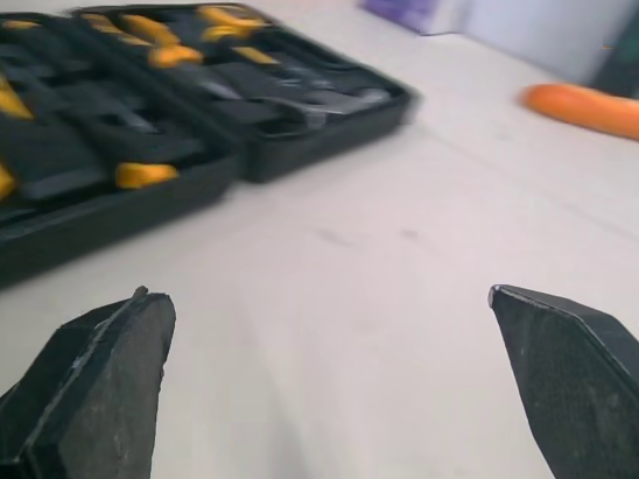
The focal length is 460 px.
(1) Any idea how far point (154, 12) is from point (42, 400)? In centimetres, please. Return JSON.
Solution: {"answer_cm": 41.7}
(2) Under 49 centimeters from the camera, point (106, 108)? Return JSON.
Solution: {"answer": true}
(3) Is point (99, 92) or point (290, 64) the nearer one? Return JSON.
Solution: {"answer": "point (99, 92)"}
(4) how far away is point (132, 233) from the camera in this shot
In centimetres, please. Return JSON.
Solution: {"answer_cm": 20.8}
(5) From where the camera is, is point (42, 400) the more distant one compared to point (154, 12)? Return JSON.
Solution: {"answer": false}
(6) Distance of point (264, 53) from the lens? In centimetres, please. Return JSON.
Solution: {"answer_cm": 37.6}
